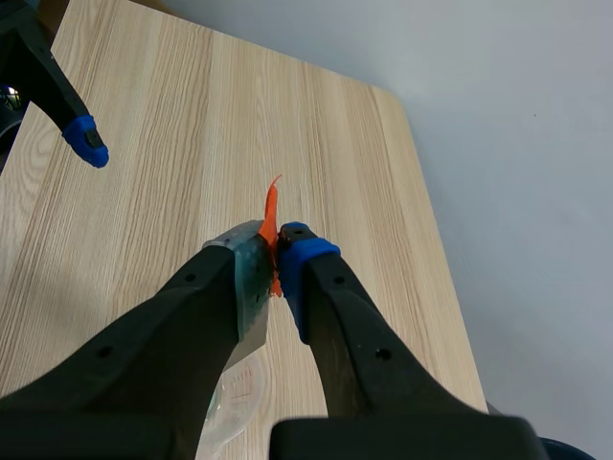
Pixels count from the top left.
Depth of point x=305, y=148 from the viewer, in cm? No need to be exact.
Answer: 59 centimeters.
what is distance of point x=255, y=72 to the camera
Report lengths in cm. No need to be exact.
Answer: It's 62 centimeters away.
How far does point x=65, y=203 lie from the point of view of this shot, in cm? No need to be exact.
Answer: About 40 centimeters.
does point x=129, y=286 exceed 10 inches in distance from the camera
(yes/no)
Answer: Yes.
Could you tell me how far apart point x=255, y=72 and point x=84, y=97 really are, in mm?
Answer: ~263 millimeters
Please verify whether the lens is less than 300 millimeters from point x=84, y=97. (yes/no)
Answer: No.
